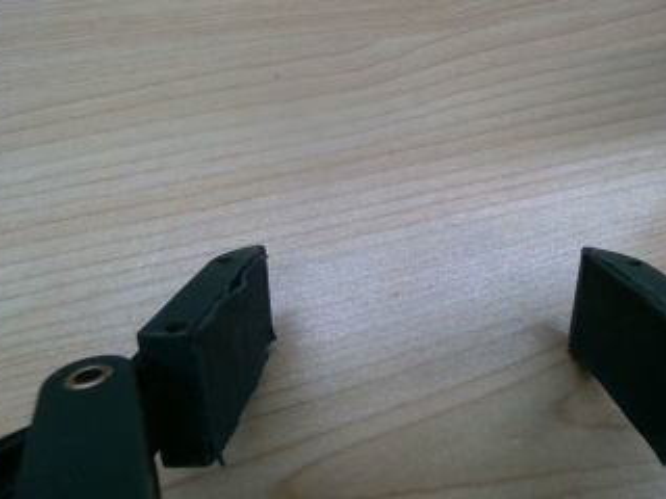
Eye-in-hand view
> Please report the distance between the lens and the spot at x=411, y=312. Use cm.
10.7 centimetres
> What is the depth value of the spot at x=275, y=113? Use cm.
14.3 centimetres
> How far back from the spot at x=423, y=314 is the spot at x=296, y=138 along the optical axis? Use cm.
3.1 centimetres
